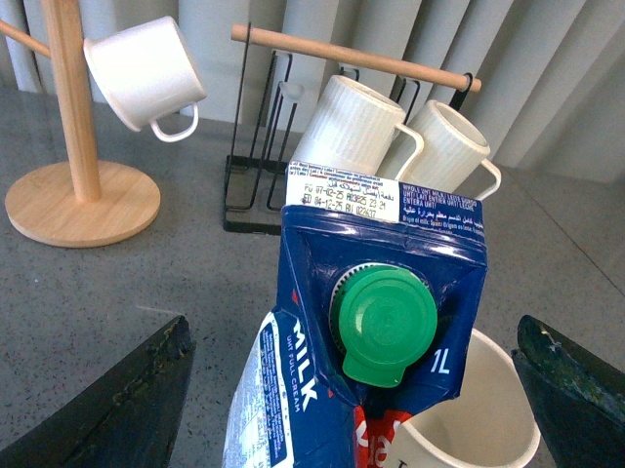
**Question:** Judge whether the spot at x=592, y=302 lies more than 34 centimetres away from the camera.
**Answer:** Yes

**Question:** Point to a wooden mug tree, then give the depth in centimeters.
**Answer:** x=78, y=145, 32.5 centimetres

**Question:** Locate a small white cup with one point.
**Answer:** x=145, y=74

**Question:** milk visible?
**Answer:** Yes

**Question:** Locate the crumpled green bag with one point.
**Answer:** Crumpled green bag not visible

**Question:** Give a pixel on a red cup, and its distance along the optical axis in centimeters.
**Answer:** Not in this picture

